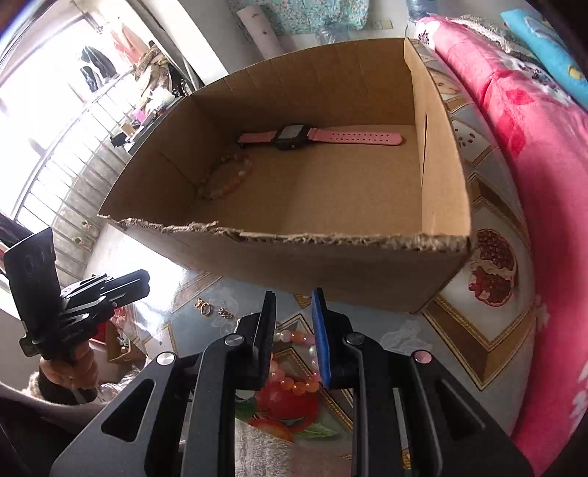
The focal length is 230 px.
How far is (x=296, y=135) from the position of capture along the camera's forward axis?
0.236 meters

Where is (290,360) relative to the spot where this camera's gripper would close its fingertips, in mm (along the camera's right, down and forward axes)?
(-2, 49, 18)

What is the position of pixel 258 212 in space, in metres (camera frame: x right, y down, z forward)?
(-0.032, -0.031, 0.222)

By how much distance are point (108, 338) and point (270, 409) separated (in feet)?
4.319

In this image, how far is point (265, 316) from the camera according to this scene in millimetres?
92

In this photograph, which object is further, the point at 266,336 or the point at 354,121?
the point at 354,121

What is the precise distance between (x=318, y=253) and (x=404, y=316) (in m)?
0.099

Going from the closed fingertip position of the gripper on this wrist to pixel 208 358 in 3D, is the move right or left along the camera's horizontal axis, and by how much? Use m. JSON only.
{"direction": "left", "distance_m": 0.028}

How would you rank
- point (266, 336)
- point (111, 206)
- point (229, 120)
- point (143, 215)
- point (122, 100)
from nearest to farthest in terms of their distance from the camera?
1. point (266, 336)
2. point (111, 206)
3. point (143, 215)
4. point (229, 120)
5. point (122, 100)

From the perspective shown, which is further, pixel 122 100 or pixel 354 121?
pixel 122 100

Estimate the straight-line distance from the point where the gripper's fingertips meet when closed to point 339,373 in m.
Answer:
0.067

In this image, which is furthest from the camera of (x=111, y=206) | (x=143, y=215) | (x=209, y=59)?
(x=209, y=59)

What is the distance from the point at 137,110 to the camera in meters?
1.211

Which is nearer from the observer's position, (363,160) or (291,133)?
(363,160)

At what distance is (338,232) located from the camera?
0.176 meters

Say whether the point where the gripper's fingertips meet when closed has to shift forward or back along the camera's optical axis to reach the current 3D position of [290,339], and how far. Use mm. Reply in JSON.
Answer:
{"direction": "forward", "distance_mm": 26}

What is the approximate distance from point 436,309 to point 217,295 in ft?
0.593

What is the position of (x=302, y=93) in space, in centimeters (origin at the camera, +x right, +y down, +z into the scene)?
(1.3, -16.9, 21.6)

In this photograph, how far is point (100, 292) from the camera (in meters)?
0.151

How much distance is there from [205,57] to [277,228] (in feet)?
6.155

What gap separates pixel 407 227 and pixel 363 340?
0.368 ft

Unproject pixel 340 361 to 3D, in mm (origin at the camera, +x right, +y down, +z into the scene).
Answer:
(17, 41, 69)

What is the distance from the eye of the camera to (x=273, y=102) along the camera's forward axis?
23.6 centimetres

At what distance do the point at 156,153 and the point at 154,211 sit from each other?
0.071 metres

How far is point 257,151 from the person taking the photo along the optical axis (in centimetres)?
27.6

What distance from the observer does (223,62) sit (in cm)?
128.0

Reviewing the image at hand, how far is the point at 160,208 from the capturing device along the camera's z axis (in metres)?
0.241
